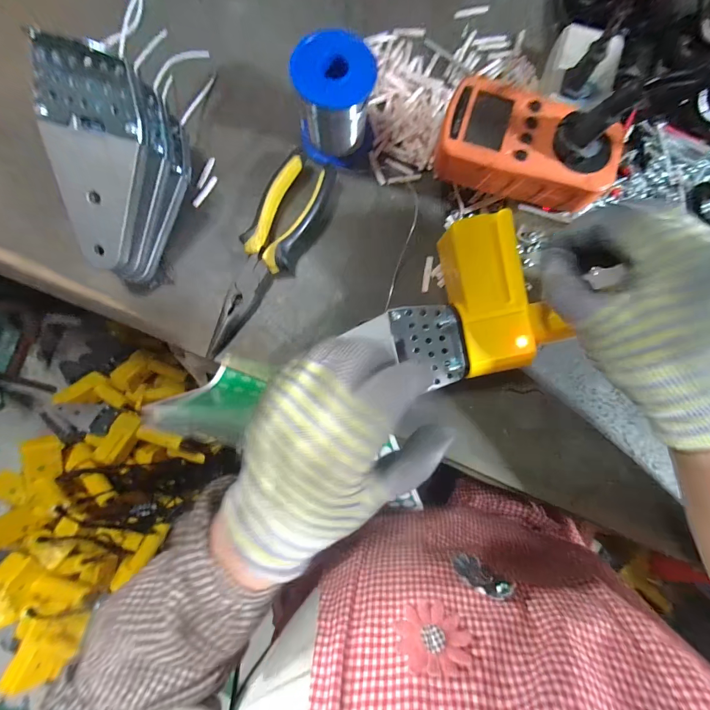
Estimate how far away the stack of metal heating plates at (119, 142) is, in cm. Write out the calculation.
Opposite edges: (59, 35), (143, 287)
Actual span parallel to the image plane: about 19.5 cm
Span in pixels = sqrt((143 - 59)^2 + (287 - 35)^2) = 266 px
Focal length: about 320 px
Depth = focal length * actual span / span in pixels = 320 * 19.5 / 266 = 23.5 cm
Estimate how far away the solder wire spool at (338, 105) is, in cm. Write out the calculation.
Opposite edges: (324, 30), (349, 158)
Actual span parallel to the image plane: about 10.6 cm
Span in pixels = sqrt((349 - 324)^2 + (158 - 30)^2) = 130 px
Depth = focal length * actual span / span in pixels = 320 * 10.6 / 130 = 26.1 cm
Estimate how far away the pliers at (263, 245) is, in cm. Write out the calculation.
Opposite edges: (323, 162), (208, 358)
Actual span parallel to the image plane: about 19.0 cm
Span in pixels = sqrt((323 - 208)^2 + (358 - 162)^2) = 227 px
Depth = focal length * actual span / span in pixels = 320 * 19.0 / 227 = 26.8 cm
